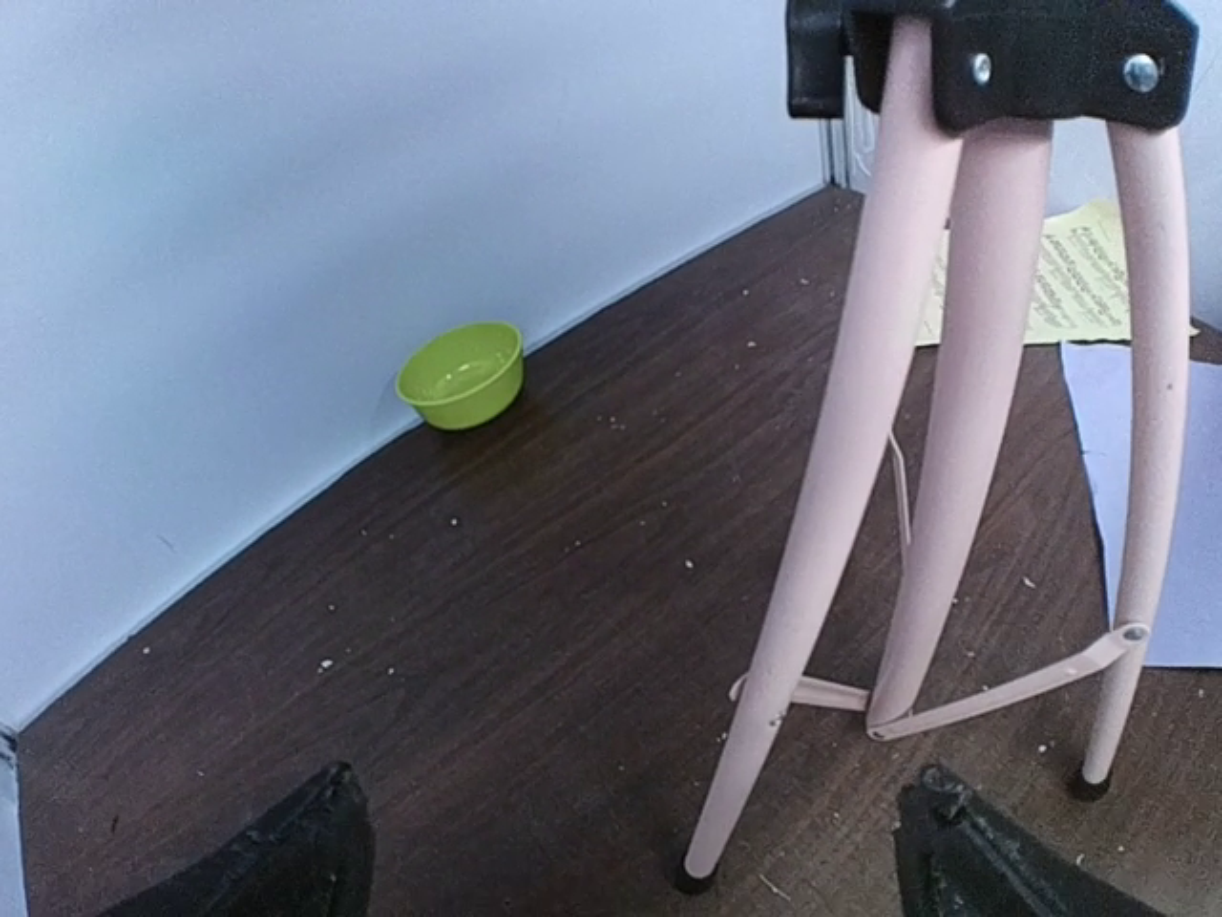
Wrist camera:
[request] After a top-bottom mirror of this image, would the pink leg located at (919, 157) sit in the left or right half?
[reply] right
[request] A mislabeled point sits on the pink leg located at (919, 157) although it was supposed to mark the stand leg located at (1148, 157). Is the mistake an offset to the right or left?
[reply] left
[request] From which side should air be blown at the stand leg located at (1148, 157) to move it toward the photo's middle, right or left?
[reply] right
